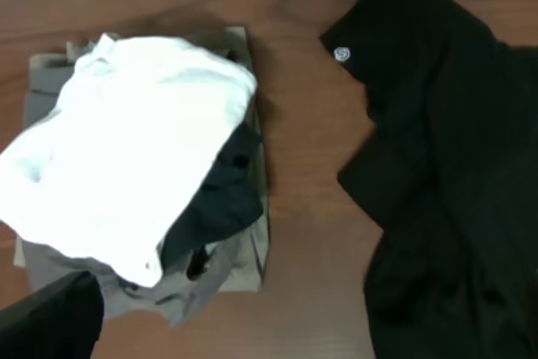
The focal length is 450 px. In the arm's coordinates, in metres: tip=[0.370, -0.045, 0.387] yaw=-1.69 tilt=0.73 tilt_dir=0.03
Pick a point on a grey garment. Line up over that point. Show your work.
Grey garment: at (179, 297)
Spot straight below the gripper: (360, 262)
Error right in the image ≈ -0.171 m
Error up in the image ≈ -0.034 m
Image right, in the arm's axes = (cos(yaw), sin(yaw)) = (cos(-1.69), sin(-1.69)) = (-0.119, -0.993)
Image up, in the arm's axes = (-sin(yaw), cos(yaw)) = (0.993, -0.119)
Move = error right × image right + error up × image up = -0.171 × (-0.119, -0.993) + (-0.034) × (0.993, -0.119) = (-0.013, 0.174) m
Target = tip + move = (0.370, -0.045) + (-0.013, 0.174) = (0.357, 0.129) m
Length of the move = √((-0.013)² + 0.174²) = 0.174 m
Lined up already (within 0.02 m)? 0.174 ≥ 0.02, so no
